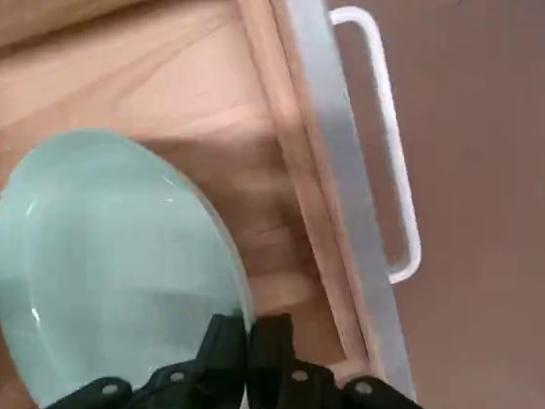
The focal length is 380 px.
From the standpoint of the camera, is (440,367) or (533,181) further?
(440,367)

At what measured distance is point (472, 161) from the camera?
485mm

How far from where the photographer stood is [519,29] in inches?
17.13

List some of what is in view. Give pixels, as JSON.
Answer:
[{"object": "wooden floor", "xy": [206, 104]}]

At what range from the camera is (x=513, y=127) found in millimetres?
472

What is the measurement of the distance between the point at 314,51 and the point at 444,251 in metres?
0.454

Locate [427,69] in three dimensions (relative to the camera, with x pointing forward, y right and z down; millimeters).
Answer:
(446, 185, -161)

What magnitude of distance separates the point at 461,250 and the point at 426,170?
136mm

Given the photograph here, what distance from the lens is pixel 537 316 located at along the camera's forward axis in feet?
1.864

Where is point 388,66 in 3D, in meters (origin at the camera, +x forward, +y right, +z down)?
(0.443, 0.137, -0.163)

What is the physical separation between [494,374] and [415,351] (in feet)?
0.489

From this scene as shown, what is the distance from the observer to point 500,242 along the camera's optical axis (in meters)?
0.525

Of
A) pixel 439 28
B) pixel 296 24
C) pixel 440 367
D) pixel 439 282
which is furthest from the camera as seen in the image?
pixel 440 367

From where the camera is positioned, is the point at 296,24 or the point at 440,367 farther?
the point at 440,367

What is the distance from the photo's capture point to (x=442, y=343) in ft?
1.902

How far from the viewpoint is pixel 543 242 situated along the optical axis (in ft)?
1.731

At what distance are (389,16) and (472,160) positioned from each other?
209 millimetres

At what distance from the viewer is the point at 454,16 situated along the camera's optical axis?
428mm
